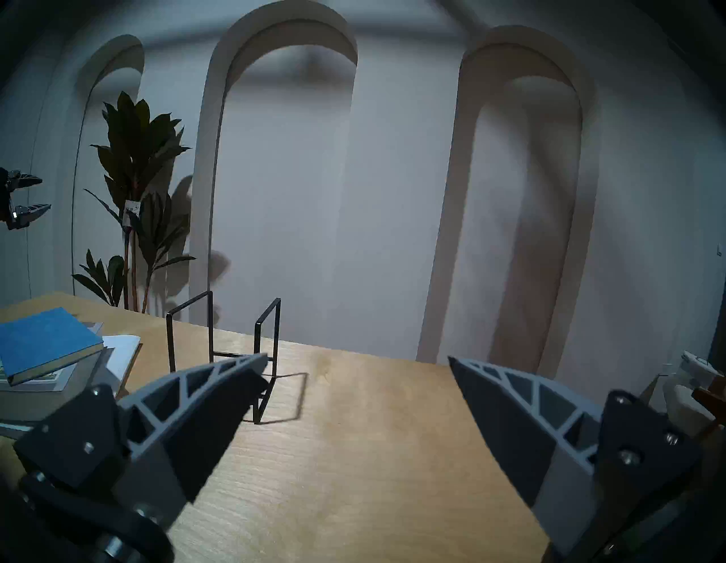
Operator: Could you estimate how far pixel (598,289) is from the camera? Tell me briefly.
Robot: The depth is 1283 mm.
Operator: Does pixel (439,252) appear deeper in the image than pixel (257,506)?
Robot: Yes.
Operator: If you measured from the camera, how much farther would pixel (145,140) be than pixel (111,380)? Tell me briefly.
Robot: Pixel (145,140) is 770 mm farther back.
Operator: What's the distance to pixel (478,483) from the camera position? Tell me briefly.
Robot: Roughly 280 mm.
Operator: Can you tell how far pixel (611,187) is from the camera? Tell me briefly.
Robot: Its depth is about 1197 mm.
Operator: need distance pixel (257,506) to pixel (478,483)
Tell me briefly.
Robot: I get 238 mm.
